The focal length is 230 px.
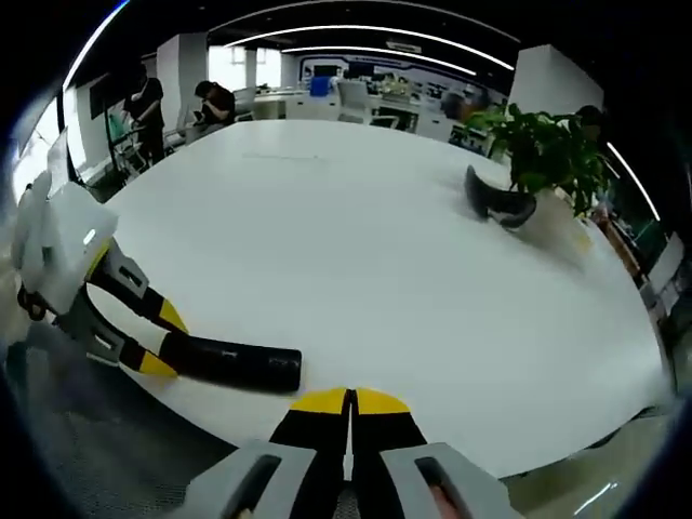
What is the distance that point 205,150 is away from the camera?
60.6 centimetres

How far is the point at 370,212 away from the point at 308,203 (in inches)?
4.17

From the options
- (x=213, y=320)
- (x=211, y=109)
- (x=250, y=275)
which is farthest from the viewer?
(x=211, y=109)

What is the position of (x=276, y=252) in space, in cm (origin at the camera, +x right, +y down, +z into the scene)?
(-9.5, -3.5, 28.9)

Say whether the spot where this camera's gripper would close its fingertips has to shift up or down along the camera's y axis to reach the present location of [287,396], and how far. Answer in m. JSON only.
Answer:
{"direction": "down", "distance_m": 0.047}

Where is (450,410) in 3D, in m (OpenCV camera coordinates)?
(0.096, 0.124, 0.174)

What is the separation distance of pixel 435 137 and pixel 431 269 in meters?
2.419

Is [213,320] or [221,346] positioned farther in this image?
[213,320]

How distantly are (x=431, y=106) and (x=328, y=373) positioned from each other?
318.7 cm

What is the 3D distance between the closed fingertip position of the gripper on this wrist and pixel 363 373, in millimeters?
76

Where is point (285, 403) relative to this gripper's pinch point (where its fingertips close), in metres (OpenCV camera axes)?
(-0.065, 0.053, 0.043)

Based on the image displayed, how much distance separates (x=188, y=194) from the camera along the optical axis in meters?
0.391

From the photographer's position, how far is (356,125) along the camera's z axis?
85.5 centimetres

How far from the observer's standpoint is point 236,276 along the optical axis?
0.256 m

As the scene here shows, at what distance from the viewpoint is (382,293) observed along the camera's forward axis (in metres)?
0.259

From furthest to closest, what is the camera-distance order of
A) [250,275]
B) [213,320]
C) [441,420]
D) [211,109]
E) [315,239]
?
1. [211,109]
2. [315,239]
3. [250,275]
4. [213,320]
5. [441,420]

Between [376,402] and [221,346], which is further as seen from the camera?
[221,346]

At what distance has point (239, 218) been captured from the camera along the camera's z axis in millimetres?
332

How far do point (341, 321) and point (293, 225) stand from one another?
17.4cm

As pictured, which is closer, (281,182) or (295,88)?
(281,182)

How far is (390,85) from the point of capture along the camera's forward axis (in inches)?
110.90

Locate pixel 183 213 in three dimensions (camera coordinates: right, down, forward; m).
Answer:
(-0.316, -0.125, 0.341)

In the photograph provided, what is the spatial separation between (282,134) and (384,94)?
255.6cm

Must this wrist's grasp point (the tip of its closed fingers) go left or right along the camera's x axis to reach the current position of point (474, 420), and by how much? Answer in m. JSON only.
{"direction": "right", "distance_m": 0.111}

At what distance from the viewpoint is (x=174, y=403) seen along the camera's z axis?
14.7cm

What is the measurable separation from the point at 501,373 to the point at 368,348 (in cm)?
15.7

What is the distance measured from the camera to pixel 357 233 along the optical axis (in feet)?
1.074
